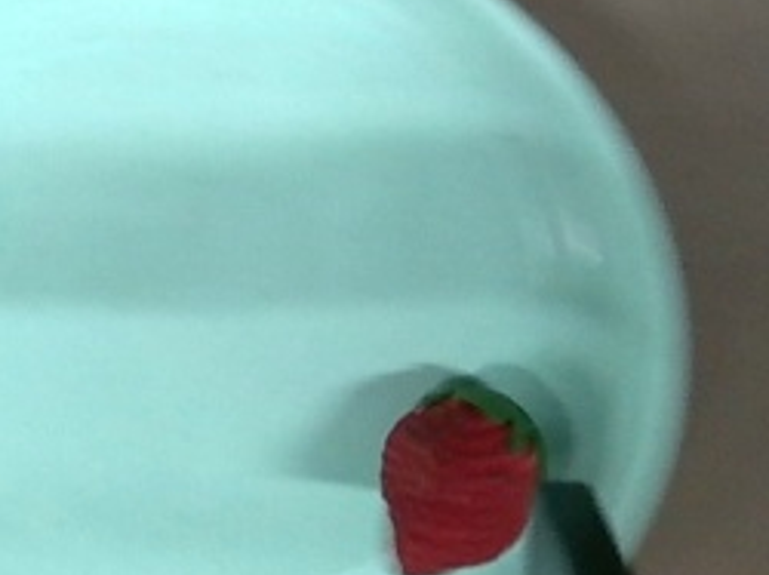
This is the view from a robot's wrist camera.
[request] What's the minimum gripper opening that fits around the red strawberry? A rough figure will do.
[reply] 3cm.
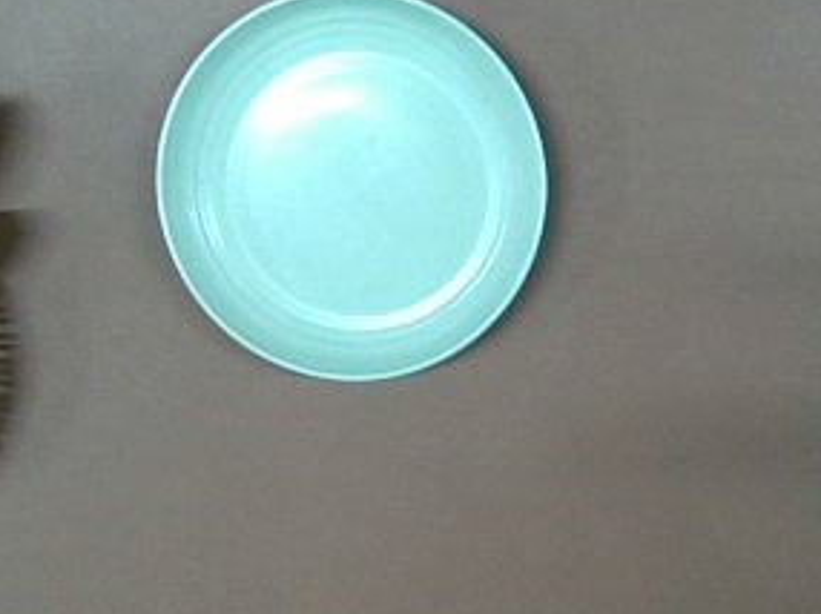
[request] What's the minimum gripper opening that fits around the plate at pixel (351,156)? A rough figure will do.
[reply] 20cm.
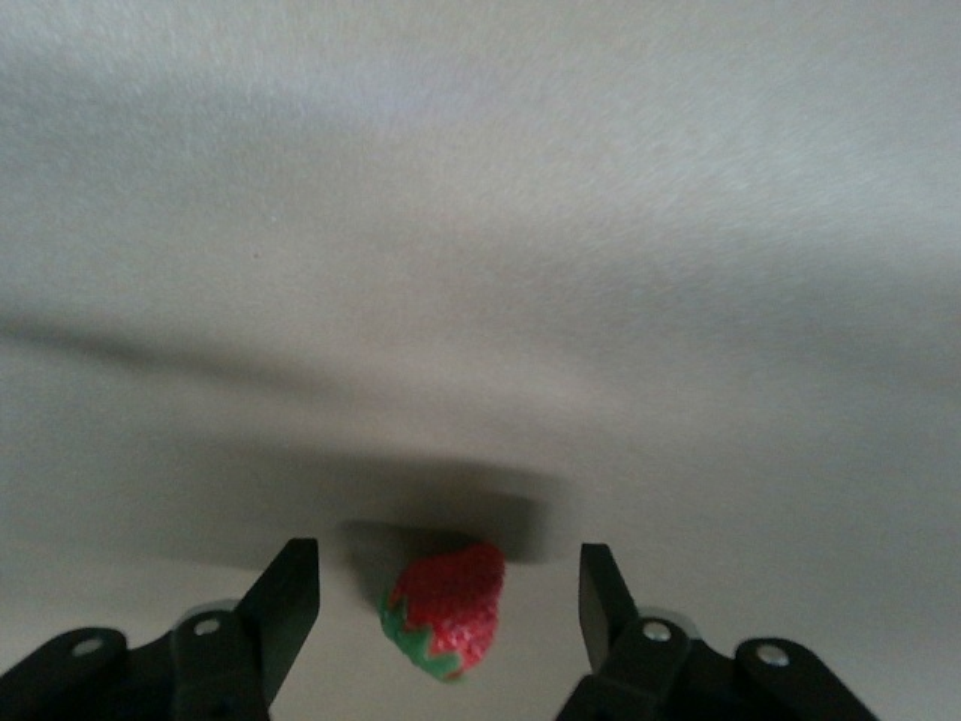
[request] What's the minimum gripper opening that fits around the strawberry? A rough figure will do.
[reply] 4cm.
